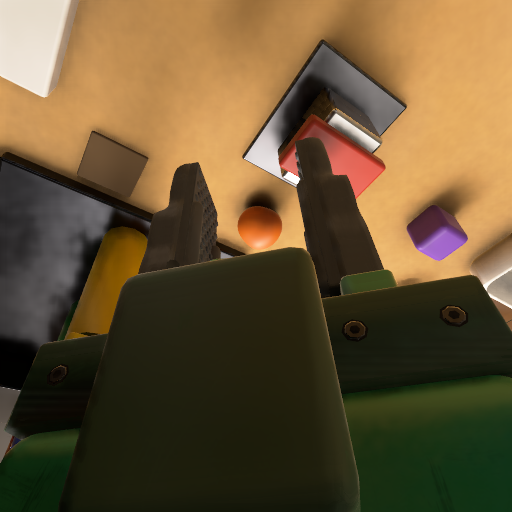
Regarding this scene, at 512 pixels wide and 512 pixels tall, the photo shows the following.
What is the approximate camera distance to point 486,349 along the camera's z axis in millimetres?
61

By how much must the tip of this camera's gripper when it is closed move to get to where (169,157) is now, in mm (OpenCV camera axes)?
(-46, -21, 44)

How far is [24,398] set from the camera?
74 millimetres

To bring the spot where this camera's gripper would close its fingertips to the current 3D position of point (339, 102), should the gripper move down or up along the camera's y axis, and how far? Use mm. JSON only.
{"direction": "up", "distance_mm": 37}

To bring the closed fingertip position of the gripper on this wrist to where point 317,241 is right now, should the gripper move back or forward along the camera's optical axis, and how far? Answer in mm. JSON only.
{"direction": "back", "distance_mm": 53}

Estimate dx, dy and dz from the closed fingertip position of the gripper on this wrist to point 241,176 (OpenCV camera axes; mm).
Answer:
(-7, -13, 54)

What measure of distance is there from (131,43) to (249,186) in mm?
91

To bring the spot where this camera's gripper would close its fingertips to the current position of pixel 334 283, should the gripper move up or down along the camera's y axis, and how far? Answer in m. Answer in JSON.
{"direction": "down", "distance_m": 0.039}

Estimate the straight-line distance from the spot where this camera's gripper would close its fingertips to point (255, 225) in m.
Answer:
0.056

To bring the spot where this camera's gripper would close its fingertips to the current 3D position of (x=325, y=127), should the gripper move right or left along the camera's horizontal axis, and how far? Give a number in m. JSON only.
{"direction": "right", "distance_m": 0.030}

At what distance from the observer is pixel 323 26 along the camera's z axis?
15.8cm

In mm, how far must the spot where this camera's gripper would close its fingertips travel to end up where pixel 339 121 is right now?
45

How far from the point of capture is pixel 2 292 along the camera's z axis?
0.259 m

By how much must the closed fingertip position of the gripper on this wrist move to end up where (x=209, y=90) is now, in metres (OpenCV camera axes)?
(-0.021, -0.047, 0.020)

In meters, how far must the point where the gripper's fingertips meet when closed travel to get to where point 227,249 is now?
0.093

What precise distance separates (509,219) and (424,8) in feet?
0.495

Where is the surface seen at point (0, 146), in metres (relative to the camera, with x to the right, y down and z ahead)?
(-0.133, -0.057, 0.191)

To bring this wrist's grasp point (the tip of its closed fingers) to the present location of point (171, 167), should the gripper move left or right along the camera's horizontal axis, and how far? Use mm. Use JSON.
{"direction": "left", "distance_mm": 46}

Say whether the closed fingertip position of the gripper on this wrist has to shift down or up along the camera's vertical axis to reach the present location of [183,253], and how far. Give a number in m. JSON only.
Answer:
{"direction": "down", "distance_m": 0.031}

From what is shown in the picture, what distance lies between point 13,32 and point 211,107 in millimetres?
83
